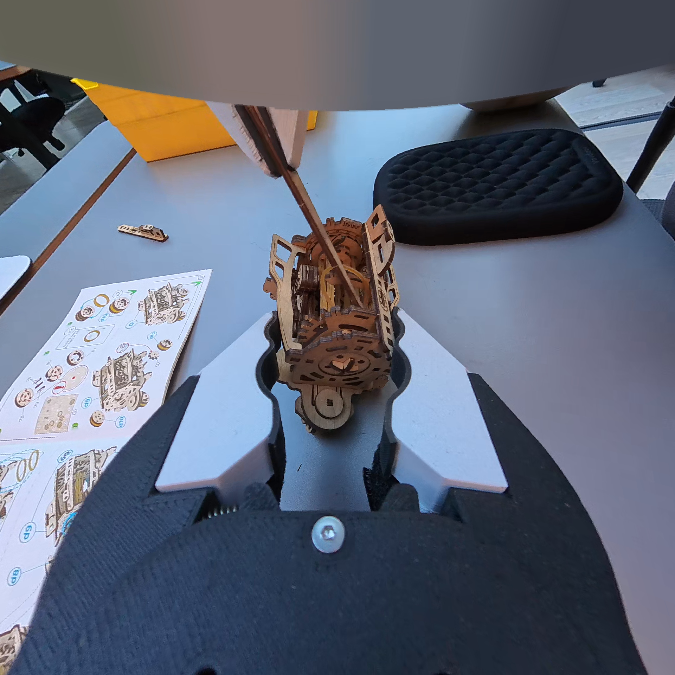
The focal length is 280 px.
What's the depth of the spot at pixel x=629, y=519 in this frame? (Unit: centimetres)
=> Approximately 12 centimetres.
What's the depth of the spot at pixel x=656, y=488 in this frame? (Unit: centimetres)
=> Approximately 13 centimetres.
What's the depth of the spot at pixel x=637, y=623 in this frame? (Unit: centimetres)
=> Approximately 11 centimetres.
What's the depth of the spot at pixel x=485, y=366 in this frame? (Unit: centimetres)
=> Approximately 17 centimetres.
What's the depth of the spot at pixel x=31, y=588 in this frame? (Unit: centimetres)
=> Approximately 15 centimetres.
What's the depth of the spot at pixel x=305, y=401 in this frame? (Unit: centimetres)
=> Approximately 14 centimetres.
